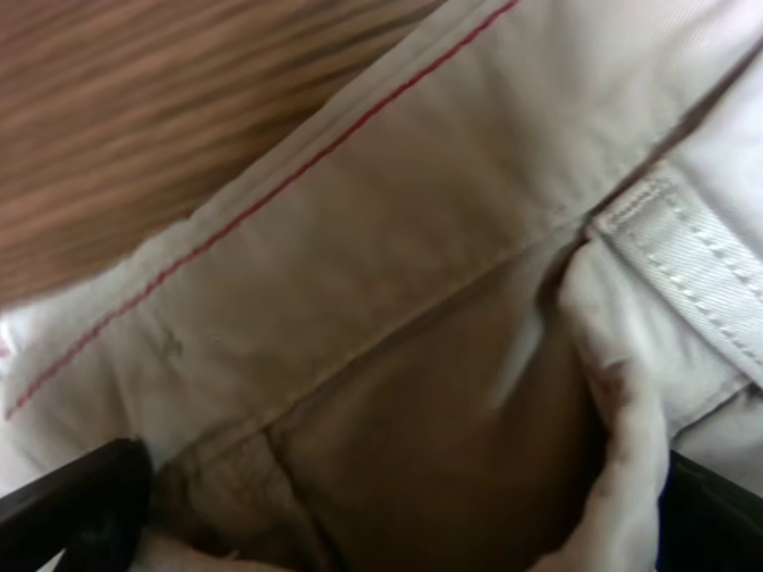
(1) Along the approach vector, what's the offset from the TCP to the waistband near [363, 207] (cm)?
Solution: 1.9 cm
(2) In this camera frame, is the waistband near [363, 207] above or below where the gripper is pointing, i.e. should it move up or down?
a) up b) down
Solution: a
